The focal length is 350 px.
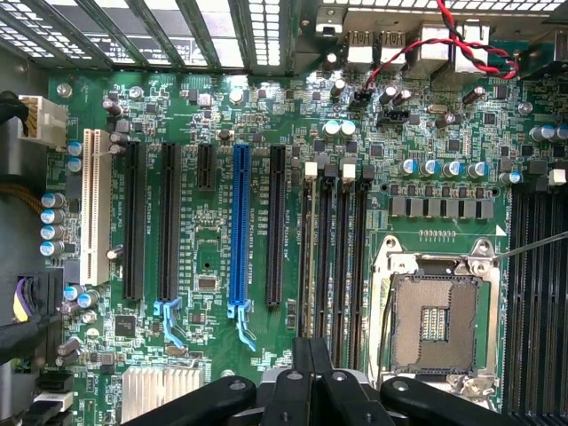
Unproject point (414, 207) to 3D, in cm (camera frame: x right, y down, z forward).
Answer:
(7.6, -0.6, 20.3)

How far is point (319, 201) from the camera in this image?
20.6cm

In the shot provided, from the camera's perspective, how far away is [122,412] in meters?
0.201

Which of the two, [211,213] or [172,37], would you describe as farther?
[211,213]

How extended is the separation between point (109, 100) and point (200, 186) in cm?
6.9

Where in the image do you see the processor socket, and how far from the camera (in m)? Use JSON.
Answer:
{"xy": [435, 319], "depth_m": 0.207}

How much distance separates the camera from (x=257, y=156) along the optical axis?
0.206 metres

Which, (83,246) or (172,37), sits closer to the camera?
(172,37)

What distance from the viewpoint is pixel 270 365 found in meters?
0.208

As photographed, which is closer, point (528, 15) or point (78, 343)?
point (528, 15)

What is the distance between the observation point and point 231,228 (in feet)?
0.677

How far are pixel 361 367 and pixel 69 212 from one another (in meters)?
0.196

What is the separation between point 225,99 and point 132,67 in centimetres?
5.7

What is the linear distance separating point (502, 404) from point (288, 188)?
183mm

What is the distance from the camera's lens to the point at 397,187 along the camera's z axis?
0.207 m

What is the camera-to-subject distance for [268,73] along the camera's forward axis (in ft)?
0.669

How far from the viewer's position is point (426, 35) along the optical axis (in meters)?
0.178

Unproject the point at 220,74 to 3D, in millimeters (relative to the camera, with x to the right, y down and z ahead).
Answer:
(-37, -84, 206)
